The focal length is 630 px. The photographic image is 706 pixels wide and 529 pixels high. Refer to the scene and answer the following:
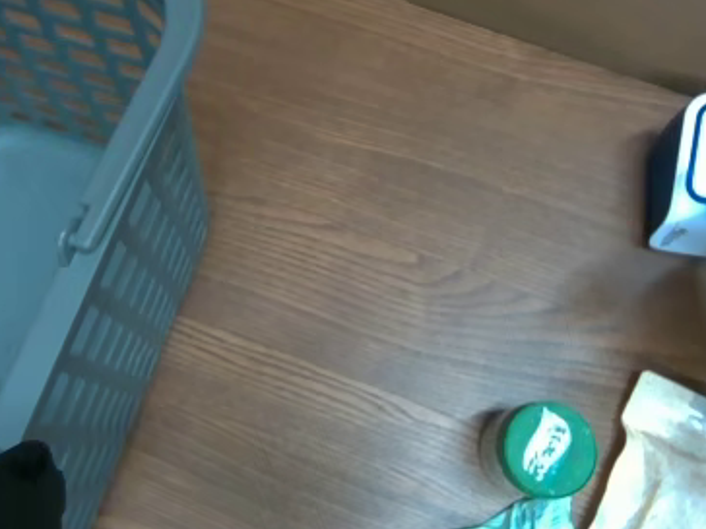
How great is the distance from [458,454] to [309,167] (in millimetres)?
285

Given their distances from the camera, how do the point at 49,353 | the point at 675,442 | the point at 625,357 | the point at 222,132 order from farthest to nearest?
the point at 222,132
the point at 625,357
the point at 675,442
the point at 49,353

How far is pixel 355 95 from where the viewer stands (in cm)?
60.8

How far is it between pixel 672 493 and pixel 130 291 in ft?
1.39

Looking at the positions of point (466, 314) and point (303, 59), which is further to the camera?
point (303, 59)

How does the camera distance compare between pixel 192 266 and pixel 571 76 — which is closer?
pixel 192 266

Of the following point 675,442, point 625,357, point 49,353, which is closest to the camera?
point 49,353

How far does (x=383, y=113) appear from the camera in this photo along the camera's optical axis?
602 mm

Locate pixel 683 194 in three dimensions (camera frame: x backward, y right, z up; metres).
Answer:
(-0.509, 0.275, 0.058)

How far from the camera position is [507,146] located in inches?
23.36

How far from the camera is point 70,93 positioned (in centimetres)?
48.3

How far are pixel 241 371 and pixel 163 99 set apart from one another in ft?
0.95

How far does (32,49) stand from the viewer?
432 mm

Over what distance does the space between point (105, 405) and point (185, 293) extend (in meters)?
0.14

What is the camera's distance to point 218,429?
1.690 ft

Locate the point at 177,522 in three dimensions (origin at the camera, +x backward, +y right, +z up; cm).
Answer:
(-49.4, -13.6, -20.0)

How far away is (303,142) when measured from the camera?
1.942ft

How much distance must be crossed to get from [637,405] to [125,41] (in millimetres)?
462

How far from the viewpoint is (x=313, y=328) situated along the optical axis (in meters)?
0.54

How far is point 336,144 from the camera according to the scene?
592 millimetres

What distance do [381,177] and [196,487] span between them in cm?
30.7

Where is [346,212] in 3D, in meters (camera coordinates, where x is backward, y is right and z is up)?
(-0.571, -0.006, 0.047)
